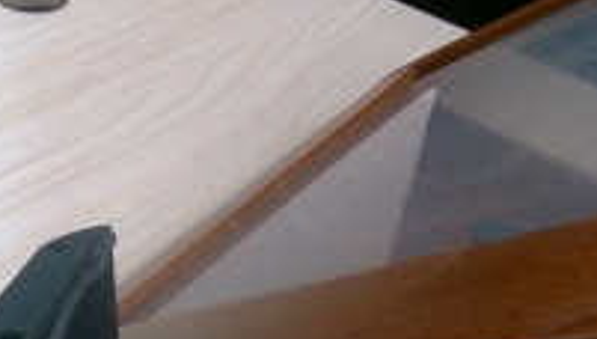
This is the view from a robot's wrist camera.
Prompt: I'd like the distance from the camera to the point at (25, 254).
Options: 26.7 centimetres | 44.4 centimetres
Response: 26.7 centimetres

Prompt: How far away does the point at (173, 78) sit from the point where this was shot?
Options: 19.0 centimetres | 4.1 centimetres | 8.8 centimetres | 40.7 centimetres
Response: 40.7 centimetres

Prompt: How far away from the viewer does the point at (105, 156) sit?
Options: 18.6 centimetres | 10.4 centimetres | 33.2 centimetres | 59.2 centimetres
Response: 33.2 centimetres

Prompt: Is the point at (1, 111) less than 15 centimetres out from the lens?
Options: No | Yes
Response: No

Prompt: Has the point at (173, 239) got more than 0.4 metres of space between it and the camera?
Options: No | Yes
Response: No

